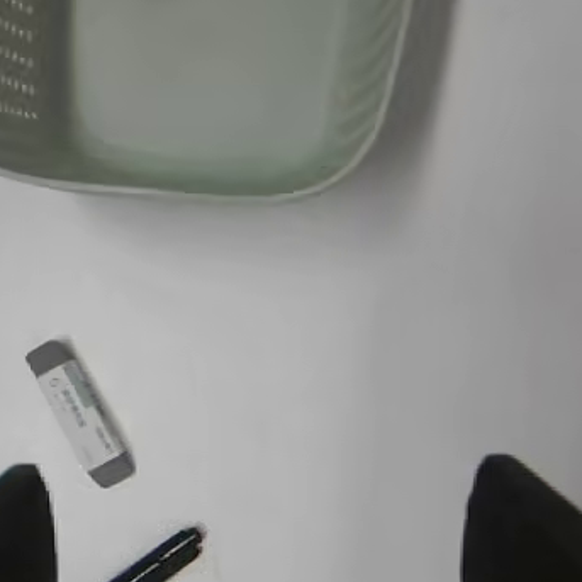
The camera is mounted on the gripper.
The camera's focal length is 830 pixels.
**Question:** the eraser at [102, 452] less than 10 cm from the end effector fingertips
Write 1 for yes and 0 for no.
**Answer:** 0

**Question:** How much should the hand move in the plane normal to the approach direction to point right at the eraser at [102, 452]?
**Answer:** left 6.1 cm, down 10.4 cm

